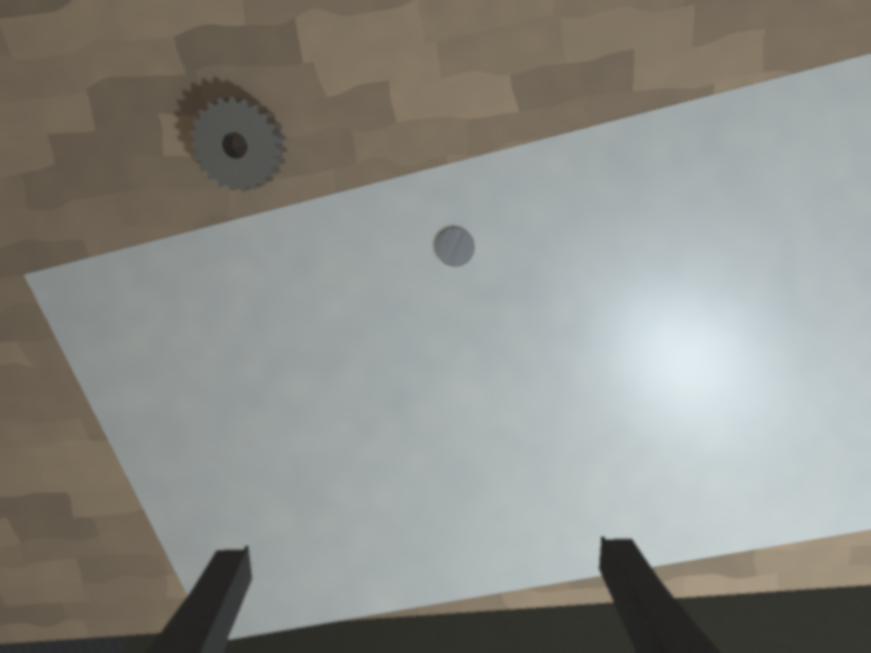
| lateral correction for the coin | right by 2 centimeters |
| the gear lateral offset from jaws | left by 10 centimeters |
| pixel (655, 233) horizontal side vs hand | right |
